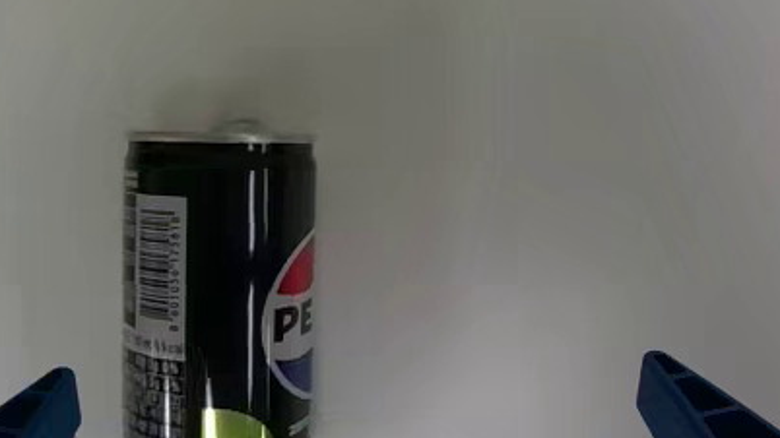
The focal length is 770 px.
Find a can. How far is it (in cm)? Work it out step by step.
Location: (218, 332)
Edge pixels: (123, 331), (313, 331)
Size in pixels = 313 - 123 = 190 px
Real size ≈ 5.0 cm
Depth = focal length · real size / size in pixels = 770 · 5.0 / 190 = 20.3 cm
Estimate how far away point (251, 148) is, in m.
0.189
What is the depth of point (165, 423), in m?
0.191
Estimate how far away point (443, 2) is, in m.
0.231
